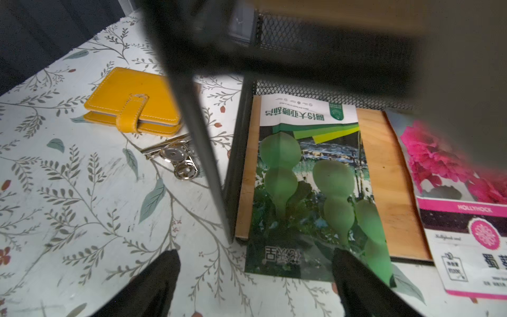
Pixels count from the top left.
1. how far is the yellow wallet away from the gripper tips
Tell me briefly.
Around 7.7 inches, I'd say.
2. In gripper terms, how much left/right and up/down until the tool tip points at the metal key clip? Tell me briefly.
Translate 3.3 inches left and 0.4 inches up.
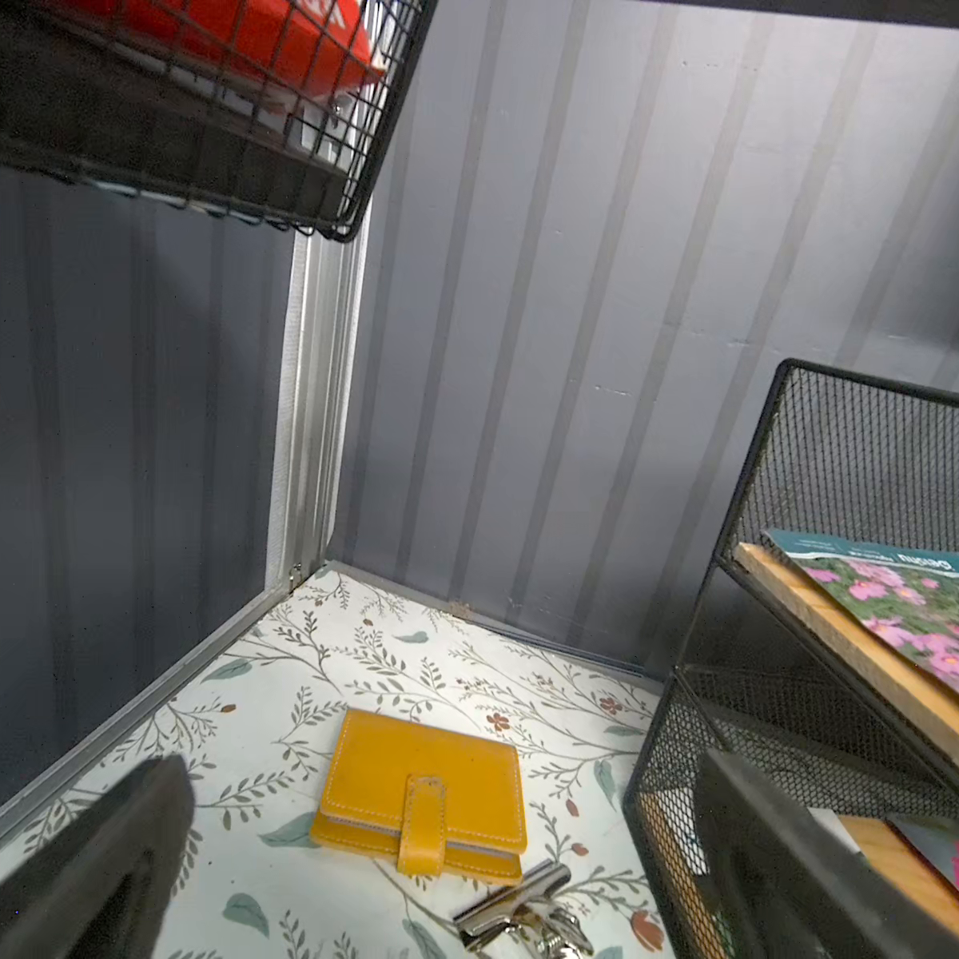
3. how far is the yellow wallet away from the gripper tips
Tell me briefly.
Around 8.3 inches, I'd say.
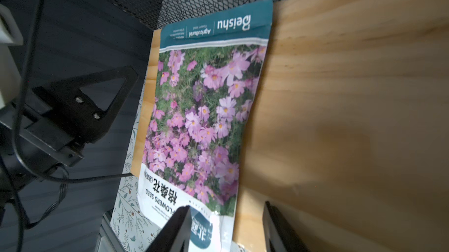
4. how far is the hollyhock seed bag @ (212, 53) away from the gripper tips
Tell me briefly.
Around 3.9 inches, I'd say.
